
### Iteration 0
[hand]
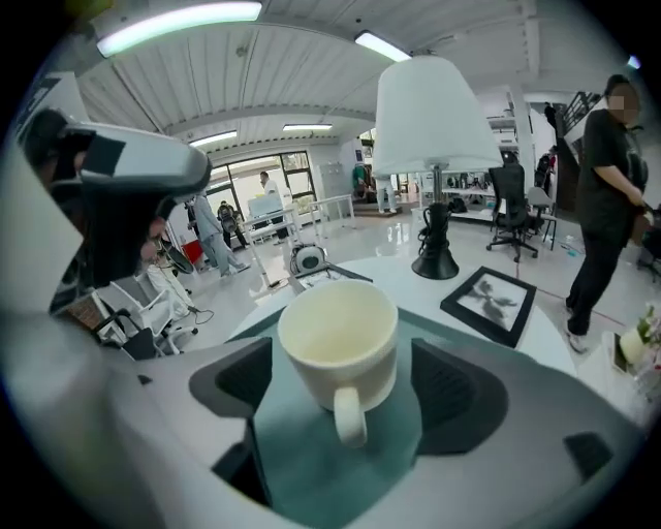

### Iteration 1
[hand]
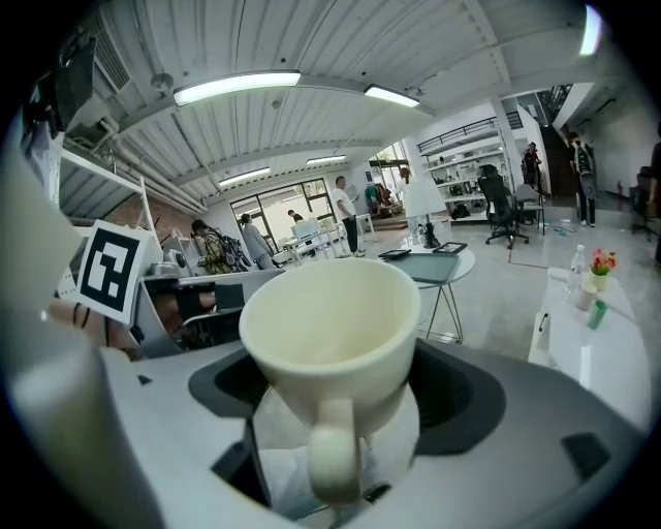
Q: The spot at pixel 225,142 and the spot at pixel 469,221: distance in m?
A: 5.28 m
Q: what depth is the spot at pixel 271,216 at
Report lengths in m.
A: 4.65 m
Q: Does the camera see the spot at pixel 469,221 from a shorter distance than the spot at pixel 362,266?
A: No
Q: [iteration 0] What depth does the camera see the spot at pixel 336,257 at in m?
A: 2.17 m
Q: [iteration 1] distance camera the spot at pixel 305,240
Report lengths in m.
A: 2.53 m
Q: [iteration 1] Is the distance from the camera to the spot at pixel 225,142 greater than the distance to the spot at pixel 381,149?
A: No
